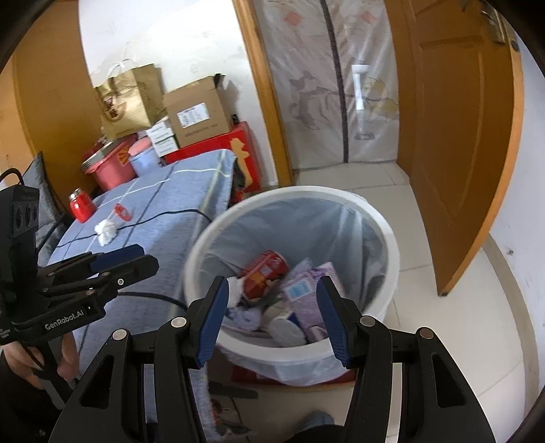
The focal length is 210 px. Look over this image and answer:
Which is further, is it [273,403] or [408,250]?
[408,250]

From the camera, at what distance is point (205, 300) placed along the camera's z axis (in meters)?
0.092

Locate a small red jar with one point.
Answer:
(80,204)

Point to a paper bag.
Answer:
(131,98)

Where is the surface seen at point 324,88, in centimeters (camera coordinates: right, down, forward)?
(31.0, -82.1, 99.0)

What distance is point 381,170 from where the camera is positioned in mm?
1218

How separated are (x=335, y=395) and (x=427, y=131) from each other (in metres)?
1.097

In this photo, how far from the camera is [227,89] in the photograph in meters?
0.806

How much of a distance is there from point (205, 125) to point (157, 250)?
696mm

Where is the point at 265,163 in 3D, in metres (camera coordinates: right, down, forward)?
(-0.026, -0.349, 1.068)

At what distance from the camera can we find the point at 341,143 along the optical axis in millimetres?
1238

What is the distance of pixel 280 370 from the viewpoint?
0.579 ft

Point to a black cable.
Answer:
[171, 212]

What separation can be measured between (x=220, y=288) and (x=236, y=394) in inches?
20.12

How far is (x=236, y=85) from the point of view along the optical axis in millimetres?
793

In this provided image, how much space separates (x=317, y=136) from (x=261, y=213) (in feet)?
3.645

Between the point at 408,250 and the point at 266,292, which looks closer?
the point at 266,292

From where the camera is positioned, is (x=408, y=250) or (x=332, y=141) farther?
(x=332, y=141)

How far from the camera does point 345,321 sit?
0.247 ft

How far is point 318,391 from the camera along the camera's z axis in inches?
18.63
